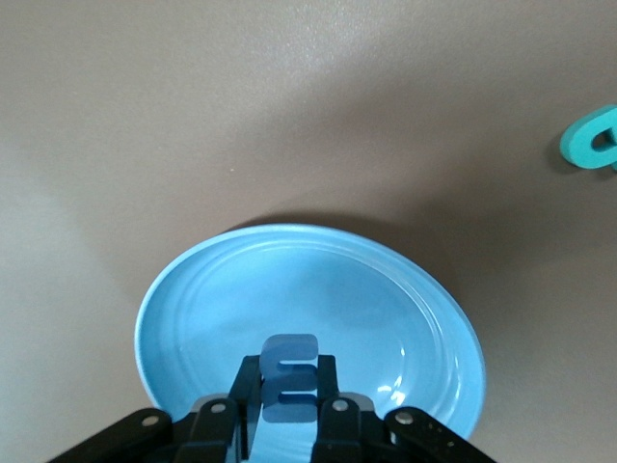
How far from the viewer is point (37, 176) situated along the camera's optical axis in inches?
8.18

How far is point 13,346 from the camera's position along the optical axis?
0.266 metres

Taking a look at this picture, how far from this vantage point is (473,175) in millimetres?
174

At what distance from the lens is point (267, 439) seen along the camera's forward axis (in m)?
0.252

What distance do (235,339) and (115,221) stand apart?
98 millimetres

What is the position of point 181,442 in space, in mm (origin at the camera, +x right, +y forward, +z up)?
(-37, 106, -59)

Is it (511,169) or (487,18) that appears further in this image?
(511,169)

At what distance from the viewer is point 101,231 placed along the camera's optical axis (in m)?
0.216

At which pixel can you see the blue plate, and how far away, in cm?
(192, 290), 21.0 cm

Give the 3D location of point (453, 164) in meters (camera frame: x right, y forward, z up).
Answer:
(0.066, 0.173, 0.033)

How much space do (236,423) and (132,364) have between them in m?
0.178

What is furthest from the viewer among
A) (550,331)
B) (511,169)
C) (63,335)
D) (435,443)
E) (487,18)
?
(63,335)

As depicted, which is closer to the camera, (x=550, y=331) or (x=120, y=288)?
(x=550, y=331)

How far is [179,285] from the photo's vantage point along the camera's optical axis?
0.205 meters

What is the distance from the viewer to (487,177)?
0.174m

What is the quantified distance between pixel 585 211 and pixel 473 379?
0.323 feet

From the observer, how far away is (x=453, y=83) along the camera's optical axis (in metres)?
0.160

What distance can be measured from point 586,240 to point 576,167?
38mm
